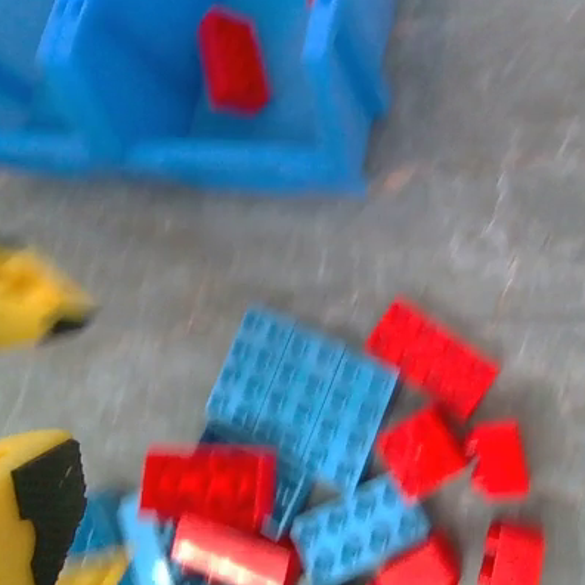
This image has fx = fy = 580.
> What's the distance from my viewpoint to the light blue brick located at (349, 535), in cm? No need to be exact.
28 cm
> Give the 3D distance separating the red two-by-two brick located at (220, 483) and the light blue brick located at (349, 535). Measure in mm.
68 mm
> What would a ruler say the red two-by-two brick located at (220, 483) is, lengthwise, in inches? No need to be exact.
3 in
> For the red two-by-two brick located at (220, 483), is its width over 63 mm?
No
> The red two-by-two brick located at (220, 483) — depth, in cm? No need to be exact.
28 cm
